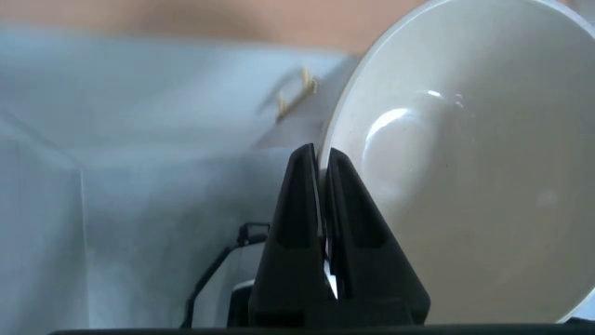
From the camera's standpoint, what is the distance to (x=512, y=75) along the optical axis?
0.145 meters

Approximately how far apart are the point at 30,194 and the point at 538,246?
2.302ft

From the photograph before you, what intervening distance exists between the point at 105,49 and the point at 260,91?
18.2 cm

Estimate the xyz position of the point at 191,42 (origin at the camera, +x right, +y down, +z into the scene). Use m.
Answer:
(-0.078, -0.097, 0.225)

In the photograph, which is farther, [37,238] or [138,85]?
[37,238]

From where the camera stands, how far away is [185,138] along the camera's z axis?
0.576 metres

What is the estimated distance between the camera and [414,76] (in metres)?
0.152

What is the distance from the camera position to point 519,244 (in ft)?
0.505

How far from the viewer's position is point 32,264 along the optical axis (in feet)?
1.692

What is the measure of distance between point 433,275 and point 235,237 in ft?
2.891

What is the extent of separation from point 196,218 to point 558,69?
934mm

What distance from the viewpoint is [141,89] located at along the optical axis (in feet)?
0.991

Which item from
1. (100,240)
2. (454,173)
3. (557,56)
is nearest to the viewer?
(557,56)

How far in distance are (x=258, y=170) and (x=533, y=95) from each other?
928mm

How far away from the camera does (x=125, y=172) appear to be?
34.69 inches

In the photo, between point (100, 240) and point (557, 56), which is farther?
point (100, 240)

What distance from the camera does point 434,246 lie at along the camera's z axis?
166 mm

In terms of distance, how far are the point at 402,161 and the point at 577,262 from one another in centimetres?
9.0

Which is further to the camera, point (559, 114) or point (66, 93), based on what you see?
point (66, 93)

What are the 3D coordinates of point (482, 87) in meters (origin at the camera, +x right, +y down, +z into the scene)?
(0.097, -0.043, 0.155)

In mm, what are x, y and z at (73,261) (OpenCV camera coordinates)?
(-535, 218, 724)

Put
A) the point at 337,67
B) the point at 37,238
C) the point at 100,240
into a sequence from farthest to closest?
the point at 100,240
the point at 37,238
the point at 337,67

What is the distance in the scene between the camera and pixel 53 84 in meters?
0.256
